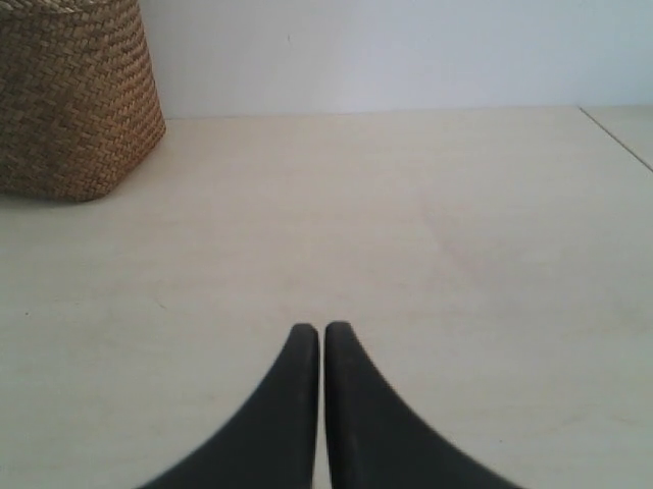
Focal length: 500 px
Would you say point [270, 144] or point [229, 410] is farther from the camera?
point [270, 144]
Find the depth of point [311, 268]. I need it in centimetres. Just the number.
40.9
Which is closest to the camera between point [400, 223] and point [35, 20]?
point [35, 20]
